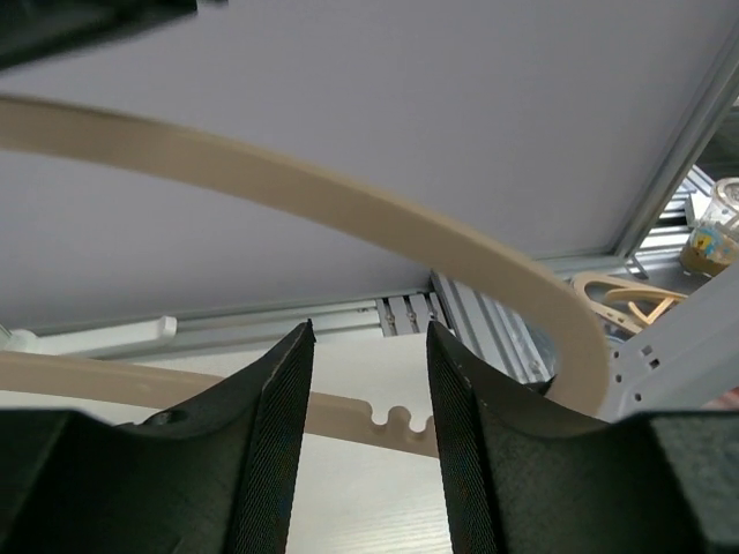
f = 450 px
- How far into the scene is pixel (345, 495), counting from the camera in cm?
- 43.8 centimeters
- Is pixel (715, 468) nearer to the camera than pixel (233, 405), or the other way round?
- pixel (715, 468)
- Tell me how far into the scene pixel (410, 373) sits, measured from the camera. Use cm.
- 53.5 centimeters
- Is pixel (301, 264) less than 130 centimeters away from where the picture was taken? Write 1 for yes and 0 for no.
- 1
